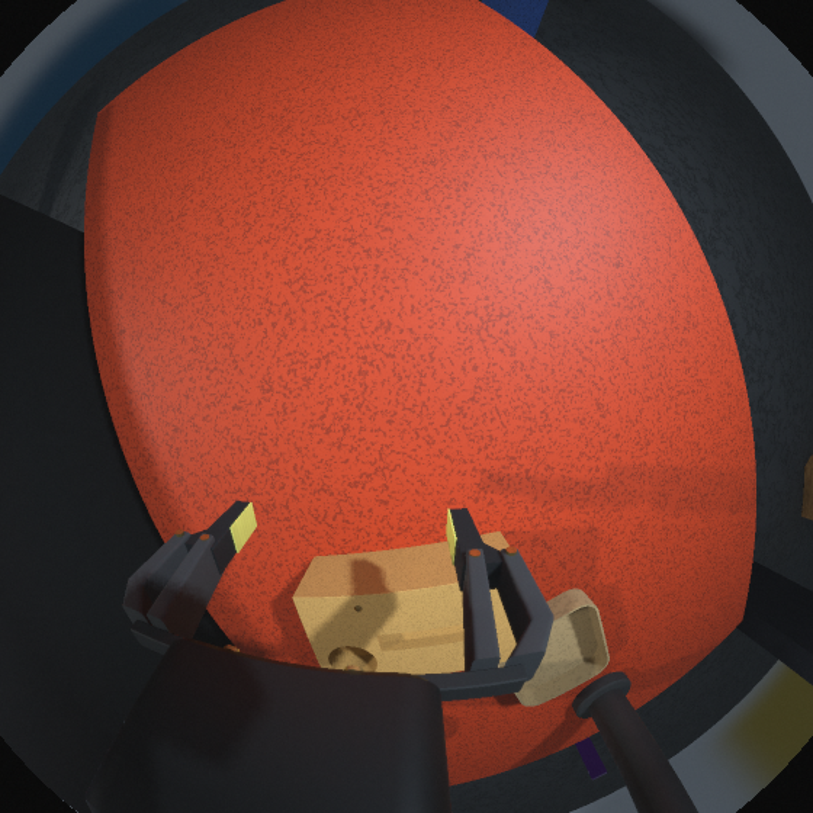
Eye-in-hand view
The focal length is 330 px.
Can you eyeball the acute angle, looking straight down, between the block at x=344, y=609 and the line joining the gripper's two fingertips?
9°
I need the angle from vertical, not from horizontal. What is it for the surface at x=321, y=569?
0°
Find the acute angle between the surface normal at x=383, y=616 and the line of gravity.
0°
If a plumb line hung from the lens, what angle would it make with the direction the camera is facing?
3°
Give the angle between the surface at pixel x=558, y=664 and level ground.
0°
